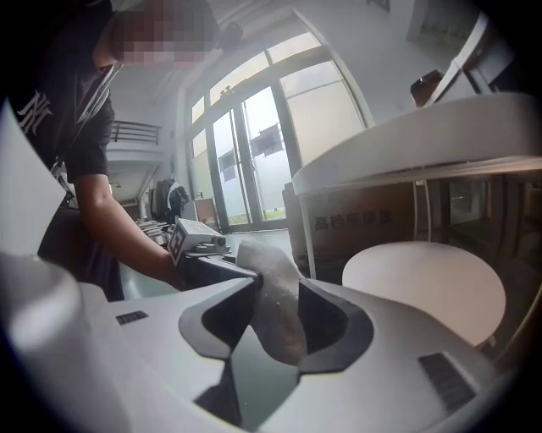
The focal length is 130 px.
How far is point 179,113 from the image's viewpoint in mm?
2429

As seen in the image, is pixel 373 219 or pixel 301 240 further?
pixel 301 240

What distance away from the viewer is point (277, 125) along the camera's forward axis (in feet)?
5.470

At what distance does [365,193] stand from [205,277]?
27.41 inches

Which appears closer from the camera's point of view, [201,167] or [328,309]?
[328,309]

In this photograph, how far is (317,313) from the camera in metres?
0.070

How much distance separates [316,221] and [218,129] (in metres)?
2.668

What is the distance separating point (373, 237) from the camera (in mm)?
557

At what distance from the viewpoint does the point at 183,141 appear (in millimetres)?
2639

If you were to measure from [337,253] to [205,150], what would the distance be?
121.63 inches

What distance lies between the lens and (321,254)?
0.690 m

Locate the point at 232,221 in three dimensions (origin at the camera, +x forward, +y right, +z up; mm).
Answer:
(2401, -793, -89)

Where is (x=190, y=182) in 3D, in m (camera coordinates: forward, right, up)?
(2.843, -2.101, 0.885)

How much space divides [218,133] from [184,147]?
1287 millimetres

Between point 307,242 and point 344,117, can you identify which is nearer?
point 307,242

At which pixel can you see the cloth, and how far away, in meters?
(271, 292), 0.150 meters

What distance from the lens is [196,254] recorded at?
18.1cm

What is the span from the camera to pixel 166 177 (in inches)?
114.47
